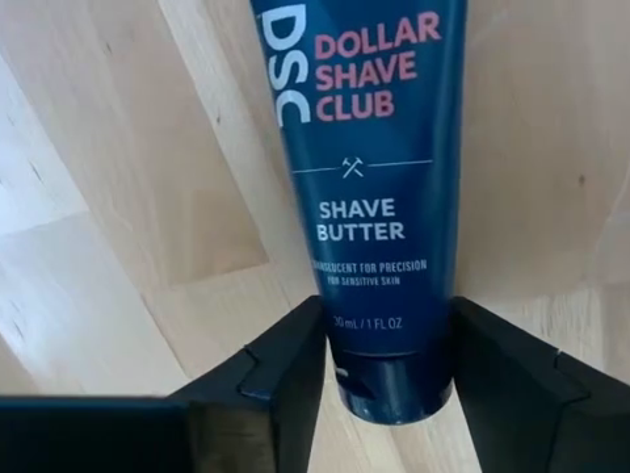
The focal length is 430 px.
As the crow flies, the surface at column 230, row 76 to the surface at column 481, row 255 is 7.3 cm.
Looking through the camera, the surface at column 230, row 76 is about 9.9 cm away.
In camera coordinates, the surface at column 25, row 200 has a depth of 12.9 cm.
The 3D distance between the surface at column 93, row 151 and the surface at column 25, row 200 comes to 3.1 cm.
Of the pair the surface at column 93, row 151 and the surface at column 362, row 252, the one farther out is the surface at column 93, row 151.
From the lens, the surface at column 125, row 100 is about 10.9 cm away.
